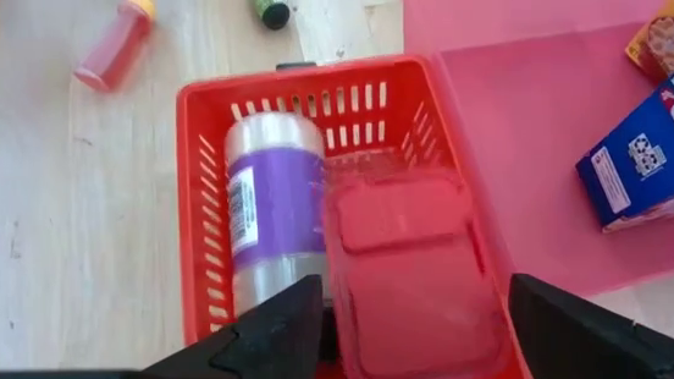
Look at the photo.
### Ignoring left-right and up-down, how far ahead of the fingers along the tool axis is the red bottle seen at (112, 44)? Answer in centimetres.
approximately 15.8 cm

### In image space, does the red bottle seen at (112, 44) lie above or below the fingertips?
above

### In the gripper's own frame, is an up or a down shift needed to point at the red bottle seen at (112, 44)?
up

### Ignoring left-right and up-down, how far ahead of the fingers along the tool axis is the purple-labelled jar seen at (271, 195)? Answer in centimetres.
approximately 6.1 cm

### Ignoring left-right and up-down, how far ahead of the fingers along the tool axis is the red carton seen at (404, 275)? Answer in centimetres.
approximately 0.7 cm

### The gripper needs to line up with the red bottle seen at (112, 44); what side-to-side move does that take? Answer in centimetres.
16.7 cm to the left

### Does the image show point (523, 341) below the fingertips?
yes

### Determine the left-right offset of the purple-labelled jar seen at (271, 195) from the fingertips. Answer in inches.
2.1 in to the left

